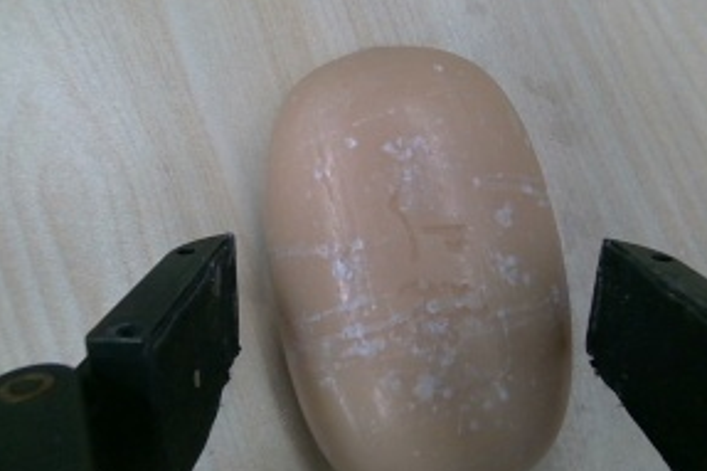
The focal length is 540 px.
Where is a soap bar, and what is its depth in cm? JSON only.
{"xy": [417, 270], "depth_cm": 9.7}
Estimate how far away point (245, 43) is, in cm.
12.5
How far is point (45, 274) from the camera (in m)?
0.118
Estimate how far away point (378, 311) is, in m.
0.097
